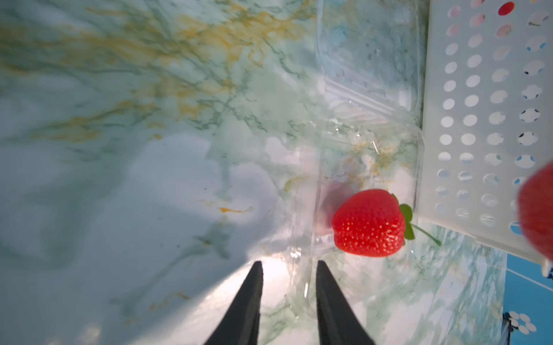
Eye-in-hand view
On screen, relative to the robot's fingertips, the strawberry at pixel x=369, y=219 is higher.
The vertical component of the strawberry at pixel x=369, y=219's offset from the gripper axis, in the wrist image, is 0.008 m up.
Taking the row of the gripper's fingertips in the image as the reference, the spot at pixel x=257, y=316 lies below it.
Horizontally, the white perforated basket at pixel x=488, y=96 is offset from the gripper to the right.
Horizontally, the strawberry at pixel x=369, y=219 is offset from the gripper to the right.
